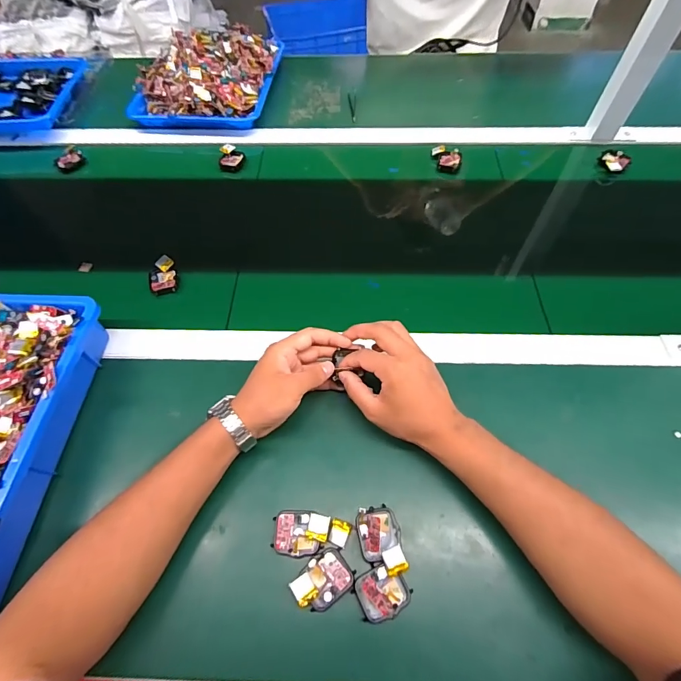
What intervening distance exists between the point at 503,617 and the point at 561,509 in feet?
0.353

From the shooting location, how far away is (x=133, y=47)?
1231 mm

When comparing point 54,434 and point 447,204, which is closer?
point 54,434

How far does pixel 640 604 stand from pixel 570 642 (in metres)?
0.071

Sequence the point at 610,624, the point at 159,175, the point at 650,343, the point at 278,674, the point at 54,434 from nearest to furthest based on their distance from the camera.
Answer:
the point at 610,624
the point at 278,674
the point at 54,434
the point at 650,343
the point at 159,175

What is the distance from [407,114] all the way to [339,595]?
1.043 metres

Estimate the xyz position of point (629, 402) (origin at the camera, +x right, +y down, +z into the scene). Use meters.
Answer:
(0.321, 0.069, 0.429)

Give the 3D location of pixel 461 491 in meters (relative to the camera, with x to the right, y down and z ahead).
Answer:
(0.121, 0.151, 0.386)

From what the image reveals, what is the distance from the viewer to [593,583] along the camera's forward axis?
0.974 feet

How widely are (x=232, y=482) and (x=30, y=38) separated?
5.036ft

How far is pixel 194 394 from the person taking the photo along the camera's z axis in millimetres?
441

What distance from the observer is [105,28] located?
1.210 m

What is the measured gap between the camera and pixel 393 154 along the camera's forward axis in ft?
4.000

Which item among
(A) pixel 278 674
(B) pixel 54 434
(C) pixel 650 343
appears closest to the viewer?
(A) pixel 278 674

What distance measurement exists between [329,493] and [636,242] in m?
0.905

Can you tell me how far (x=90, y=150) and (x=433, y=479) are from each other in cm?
75.8

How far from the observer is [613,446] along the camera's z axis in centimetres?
41.4

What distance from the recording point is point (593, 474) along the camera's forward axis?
40.6cm

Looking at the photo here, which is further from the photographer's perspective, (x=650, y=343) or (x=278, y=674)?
(x=650, y=343)

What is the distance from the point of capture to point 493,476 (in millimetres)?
336

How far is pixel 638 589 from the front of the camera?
0.933ft

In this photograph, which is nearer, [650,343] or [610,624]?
[610,624]

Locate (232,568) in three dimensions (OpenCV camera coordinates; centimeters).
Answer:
(-10.0, 21.1, 35.8)
